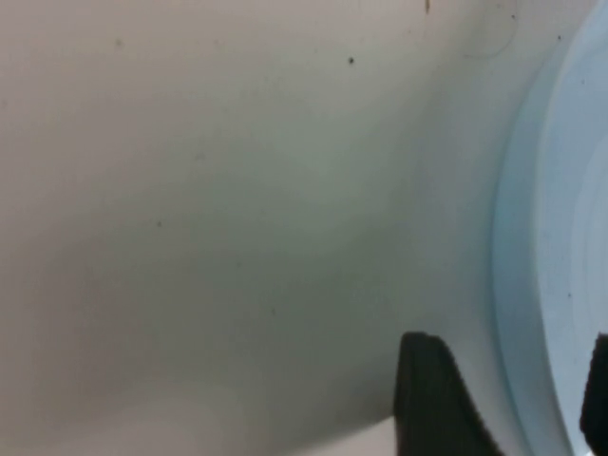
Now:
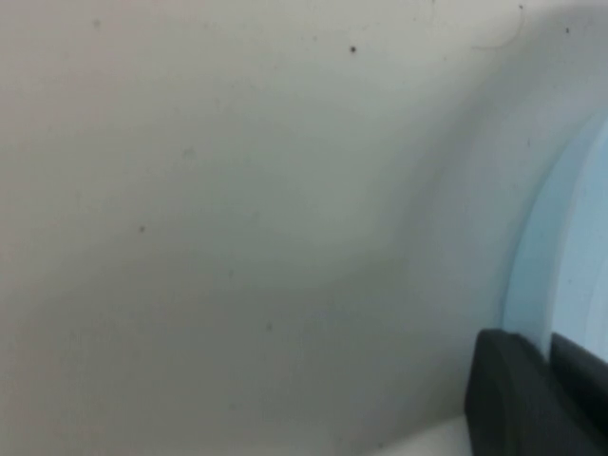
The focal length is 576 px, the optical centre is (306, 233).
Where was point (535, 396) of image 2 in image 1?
on the gripper
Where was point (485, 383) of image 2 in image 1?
on the gripper
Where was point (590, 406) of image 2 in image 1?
on the gripper
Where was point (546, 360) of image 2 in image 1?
on the gripper
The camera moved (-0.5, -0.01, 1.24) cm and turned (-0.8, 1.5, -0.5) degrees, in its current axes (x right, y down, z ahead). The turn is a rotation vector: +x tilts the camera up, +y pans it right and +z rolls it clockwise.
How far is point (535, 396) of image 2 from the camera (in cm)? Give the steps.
Match in image 1: it moves with the camera, so can't triangulate
Depth by eye: about 8.8 cm
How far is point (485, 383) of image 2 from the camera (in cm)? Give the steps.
Match in image 1: it moves with the camera, so can't triangulate
Depth by eye: about 10.7 cm
